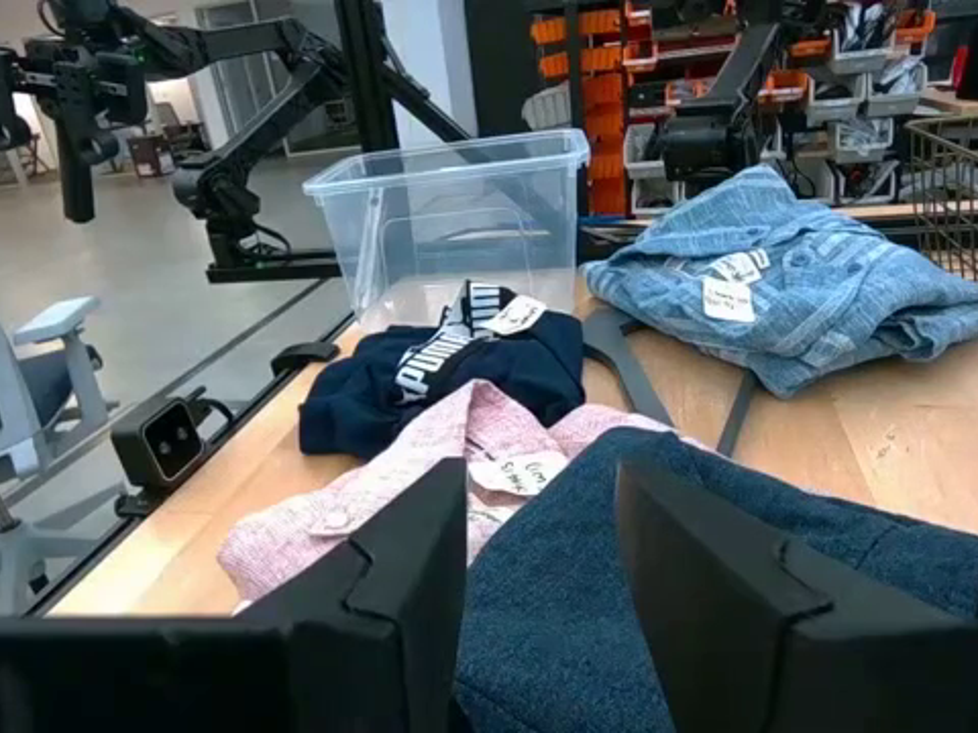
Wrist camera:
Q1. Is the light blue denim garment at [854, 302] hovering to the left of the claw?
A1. Nope.

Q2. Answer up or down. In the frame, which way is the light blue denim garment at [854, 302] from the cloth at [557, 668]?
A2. Up.

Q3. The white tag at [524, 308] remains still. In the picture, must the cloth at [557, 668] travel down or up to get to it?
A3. Up.

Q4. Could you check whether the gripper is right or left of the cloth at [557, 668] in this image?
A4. Left.

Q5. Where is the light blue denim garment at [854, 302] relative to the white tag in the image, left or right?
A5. Right.

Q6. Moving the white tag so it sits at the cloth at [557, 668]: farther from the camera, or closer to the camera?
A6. Closer.

